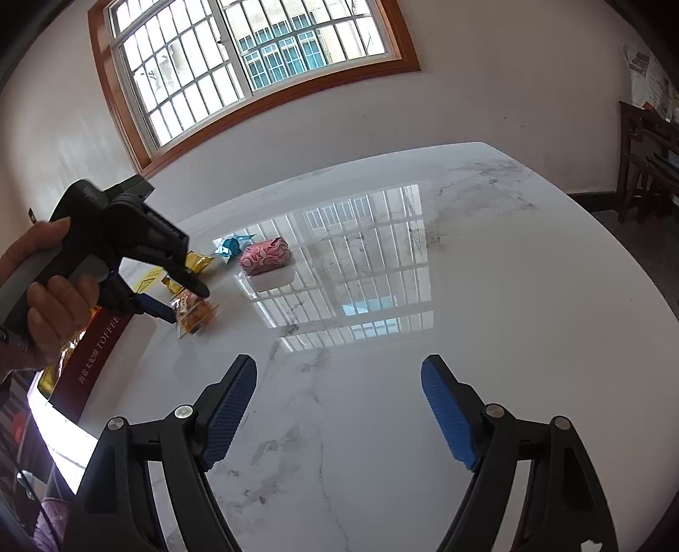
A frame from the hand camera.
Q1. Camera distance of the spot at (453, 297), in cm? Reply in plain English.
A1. In this image, the depth of the spot at (453, 297) is roughly 17 centimeters.

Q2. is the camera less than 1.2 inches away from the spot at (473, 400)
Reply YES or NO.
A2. NO

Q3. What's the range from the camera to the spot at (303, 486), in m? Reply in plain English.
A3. In camera coordinates, the spot at (303, 486) has a depth of 0.10 meters.

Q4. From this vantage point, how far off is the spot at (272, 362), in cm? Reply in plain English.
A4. The spot at (272, 362) has a depth from the camera of 18 centimeters.

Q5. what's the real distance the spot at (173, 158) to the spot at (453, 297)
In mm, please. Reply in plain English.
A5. Going straight from the spot at (173, 158) to the spot at (453, 297) covers 1441 millimeters.

